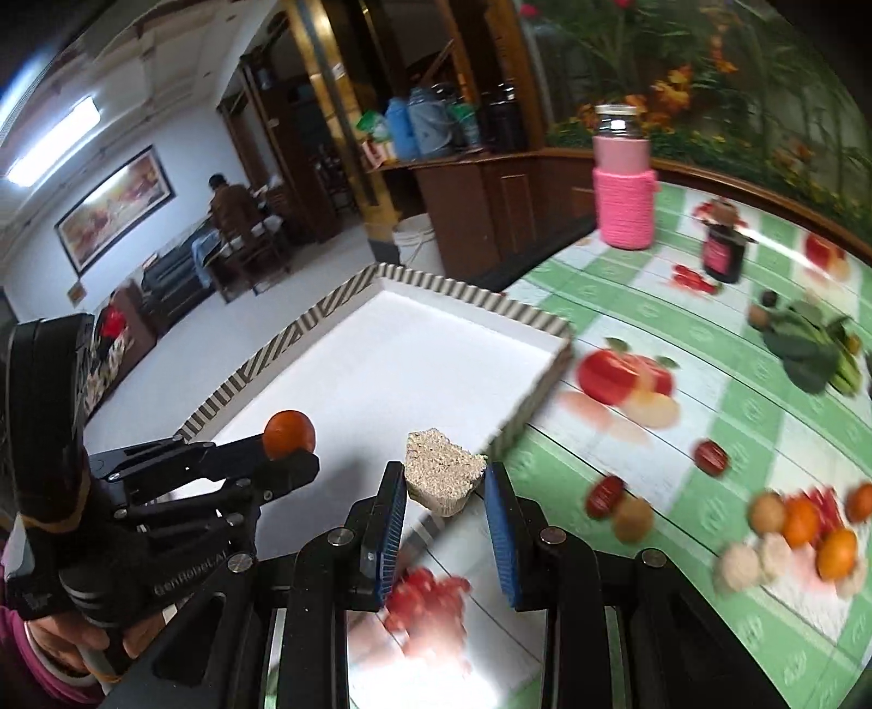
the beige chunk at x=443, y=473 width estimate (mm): 27
